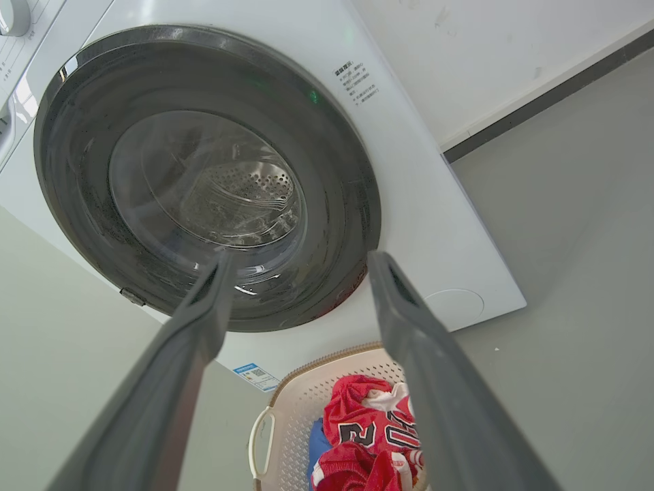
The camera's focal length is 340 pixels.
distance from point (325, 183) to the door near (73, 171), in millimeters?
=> Around 350mm
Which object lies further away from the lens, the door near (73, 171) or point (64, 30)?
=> The door near (73, 171)
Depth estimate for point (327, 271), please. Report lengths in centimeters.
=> Around 50.1cm
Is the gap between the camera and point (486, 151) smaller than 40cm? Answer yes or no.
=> No
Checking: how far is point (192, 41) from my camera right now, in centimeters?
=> Around 31.0cm
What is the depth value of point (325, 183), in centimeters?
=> Around 41.9cm
